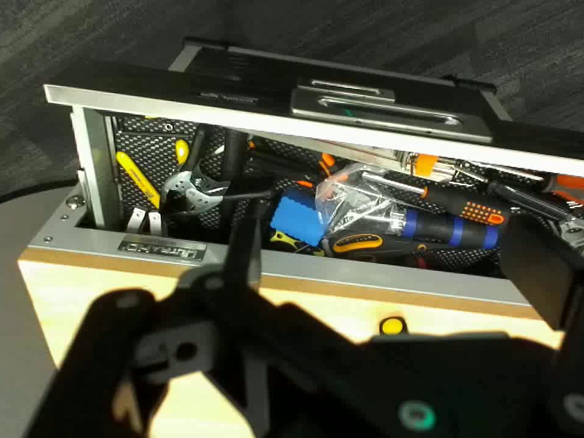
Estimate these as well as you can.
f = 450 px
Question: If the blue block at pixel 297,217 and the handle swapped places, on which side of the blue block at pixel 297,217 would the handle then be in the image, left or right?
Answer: Left

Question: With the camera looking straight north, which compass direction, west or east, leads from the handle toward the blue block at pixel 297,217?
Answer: West

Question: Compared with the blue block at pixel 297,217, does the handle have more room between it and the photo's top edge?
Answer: No

